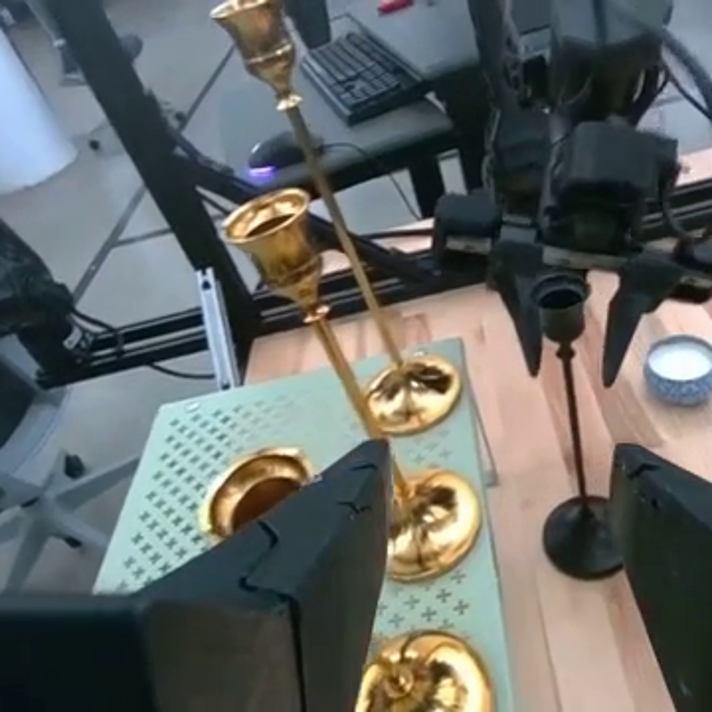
Getting the TCP in line with the gold candle stick holder seen at 426,675 takes 0.7 in left and 6.4 in down.
The remaining forward travel before the fingers are even with the gold candle stick holder seen at 426,675 is 4.2 in.
